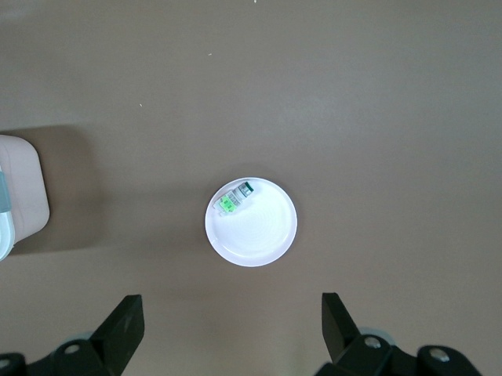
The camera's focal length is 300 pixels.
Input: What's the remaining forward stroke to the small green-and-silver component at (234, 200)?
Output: 43.1 cm
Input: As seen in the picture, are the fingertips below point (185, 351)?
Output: no
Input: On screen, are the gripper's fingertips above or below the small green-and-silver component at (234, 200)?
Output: below
